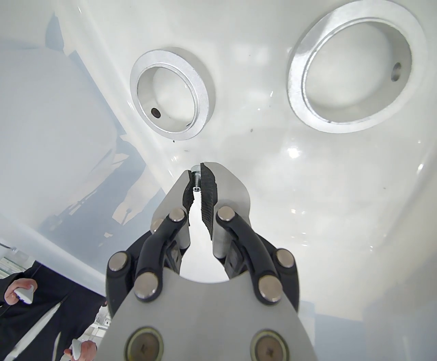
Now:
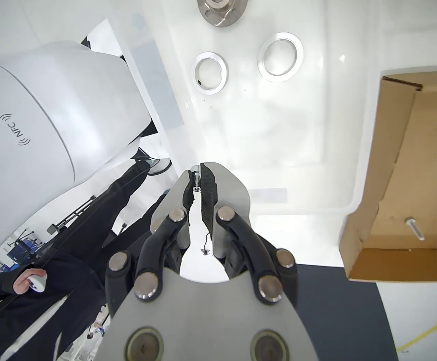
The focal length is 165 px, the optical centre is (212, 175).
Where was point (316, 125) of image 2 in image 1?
[385, 209]
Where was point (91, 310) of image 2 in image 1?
[87, 314]
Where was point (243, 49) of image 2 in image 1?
[250, 47]
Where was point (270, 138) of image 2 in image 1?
[291, 212]
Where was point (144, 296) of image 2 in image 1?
on the gripper
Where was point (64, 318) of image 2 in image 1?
[59, 324]
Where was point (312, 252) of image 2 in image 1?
[325, 311]
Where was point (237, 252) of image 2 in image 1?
on the gripper
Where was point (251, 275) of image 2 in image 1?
on the gripper
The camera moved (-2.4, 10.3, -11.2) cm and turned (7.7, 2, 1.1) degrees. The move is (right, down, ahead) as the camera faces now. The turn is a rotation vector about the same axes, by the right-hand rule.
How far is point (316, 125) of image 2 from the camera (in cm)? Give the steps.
Match in image 1: (385, 209)
Lens distortion: too large to triangulate
Depth ≈ 21.7 cm
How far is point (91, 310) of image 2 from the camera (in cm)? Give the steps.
Match in image 1: (87, 314)
Lens distortion: too large to triangulate
Depth ≈ 66.7 cm
